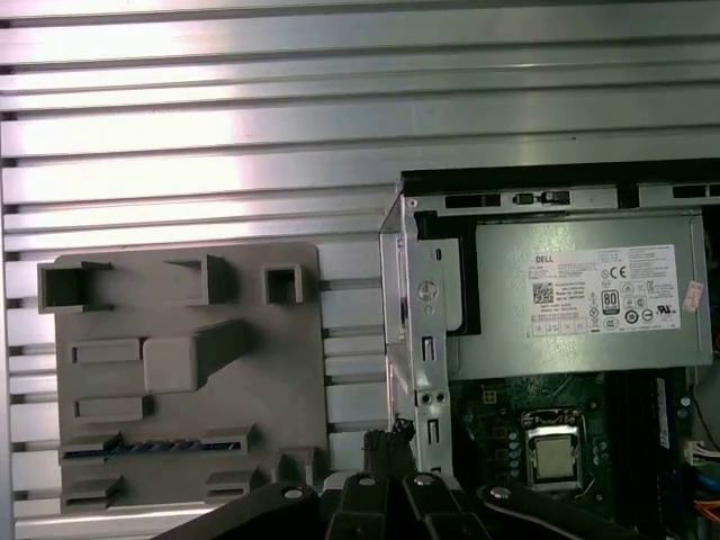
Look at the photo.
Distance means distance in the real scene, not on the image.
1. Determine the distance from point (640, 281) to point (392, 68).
The distance is about 0.27 meters.
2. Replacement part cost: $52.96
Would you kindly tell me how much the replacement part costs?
$52.96
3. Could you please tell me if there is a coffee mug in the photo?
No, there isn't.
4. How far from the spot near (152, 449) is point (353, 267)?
Best guess: 0.22 meters.
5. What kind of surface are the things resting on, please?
A ridged, silvery metal surface
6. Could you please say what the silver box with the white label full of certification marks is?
A power supply
